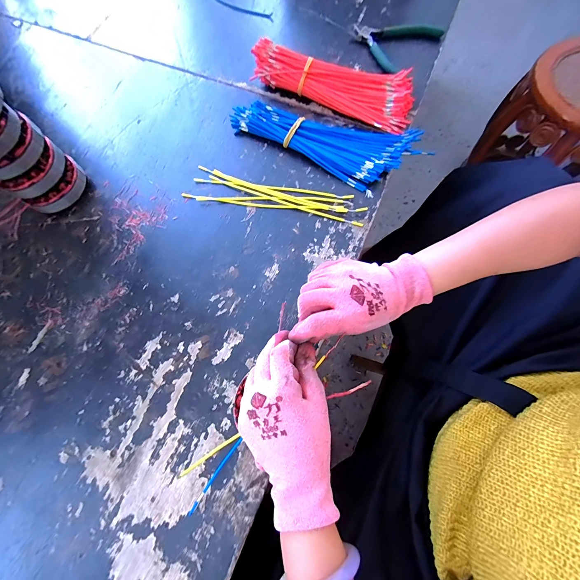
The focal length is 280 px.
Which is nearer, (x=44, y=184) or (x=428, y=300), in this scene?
(x=428, y=300)

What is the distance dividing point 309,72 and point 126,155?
30.5 cm

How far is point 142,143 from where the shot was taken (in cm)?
44.3

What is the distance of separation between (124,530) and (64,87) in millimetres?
655

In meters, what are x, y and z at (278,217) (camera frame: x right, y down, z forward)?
(-0.016, -0.100, 0.394)

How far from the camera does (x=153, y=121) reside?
0.452 meters

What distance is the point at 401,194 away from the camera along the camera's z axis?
40.45 inches

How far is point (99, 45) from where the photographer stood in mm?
498

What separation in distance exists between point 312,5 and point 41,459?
801 millimetres

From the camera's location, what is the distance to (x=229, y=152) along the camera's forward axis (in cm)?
42.9

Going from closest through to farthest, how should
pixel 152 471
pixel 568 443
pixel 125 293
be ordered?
pixel 568 443, pixel 152 471, pixel 125 293

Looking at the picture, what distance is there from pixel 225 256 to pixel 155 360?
15.5 centimetres

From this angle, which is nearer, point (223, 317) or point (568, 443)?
point (568, 443)

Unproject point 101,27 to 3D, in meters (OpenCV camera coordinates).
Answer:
(-0.340, -0.474, 0.514)

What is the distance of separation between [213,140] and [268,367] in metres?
0.364

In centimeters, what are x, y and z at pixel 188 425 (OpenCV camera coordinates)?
(-11.3, 15.0, 31.6)

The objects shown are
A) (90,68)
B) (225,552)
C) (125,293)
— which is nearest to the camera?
(225,552)

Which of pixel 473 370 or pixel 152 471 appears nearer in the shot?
pixel 152 471

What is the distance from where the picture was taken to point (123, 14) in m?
0.520

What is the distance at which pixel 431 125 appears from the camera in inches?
43.26

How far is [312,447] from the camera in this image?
0.233 m

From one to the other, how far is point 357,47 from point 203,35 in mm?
274

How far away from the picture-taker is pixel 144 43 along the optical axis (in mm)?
501
